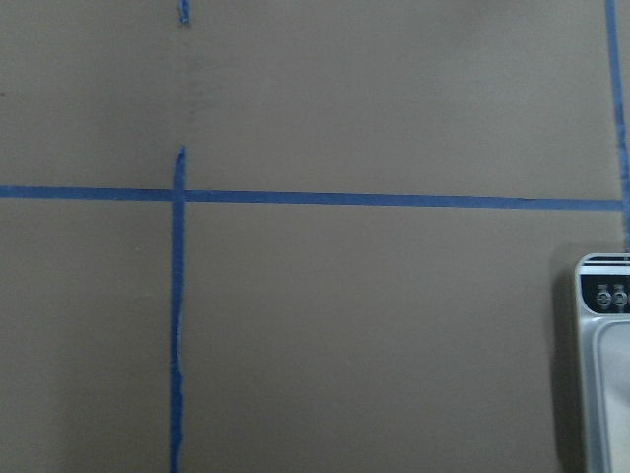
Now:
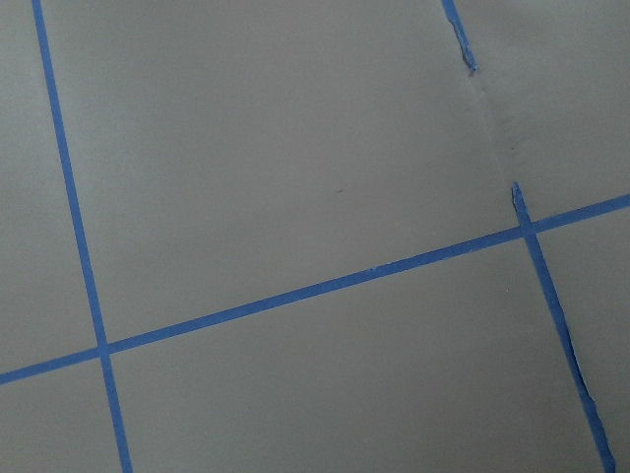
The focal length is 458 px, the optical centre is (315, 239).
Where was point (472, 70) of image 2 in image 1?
[182, 22]
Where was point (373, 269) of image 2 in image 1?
[7, 189]
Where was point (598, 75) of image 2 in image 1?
[297, 70]
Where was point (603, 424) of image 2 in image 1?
[183, 400]
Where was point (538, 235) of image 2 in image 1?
[187, 204]
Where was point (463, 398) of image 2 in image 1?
[55, 345]
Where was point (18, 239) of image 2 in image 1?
out of view
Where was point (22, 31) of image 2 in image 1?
out of view
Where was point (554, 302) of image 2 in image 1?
[178, 272]
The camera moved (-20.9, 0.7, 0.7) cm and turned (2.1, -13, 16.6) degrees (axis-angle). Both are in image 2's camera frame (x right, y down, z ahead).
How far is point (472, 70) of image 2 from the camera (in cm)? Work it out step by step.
Same point in image 1: (182, 22)
Lens distortion: small
With the camera's turn undone = (182, 22) rotated by (-2.1, 13, -16.6) degrees = (240, 82)
Shift in x = 240 - 472 = -232 px
Pixels from centre = 240 - 315 = -75 px
Depth = (focal length · move right - pixels from centre · move ahead) / shift = (458 · (-20.9) - (-75) · 0.7) / (-232) = (-9572.2 - (-52.5)) / (-232) = -9519.7 / (-232) = 41.0 cm
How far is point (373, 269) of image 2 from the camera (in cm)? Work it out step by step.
Same point in image 1: (7, 189)
Lens distortion: small
With the camera's turn undone = (7, 189) rotated by (-2.1, 13, -16.6) degrees = (140, 276)
Shift in x = 140 - 373 = -233 px
Pixels from centre = 140 - 315 = -175 px
Depth = (focal length · move right - pixels from centre · move ahead) / shift = (458 · (-20.9) - (-175) · 0.7) / (-233) = (-9572.2 - (-122.5)) / (-233) = -9449.7 / (-233) = 40.6 cm
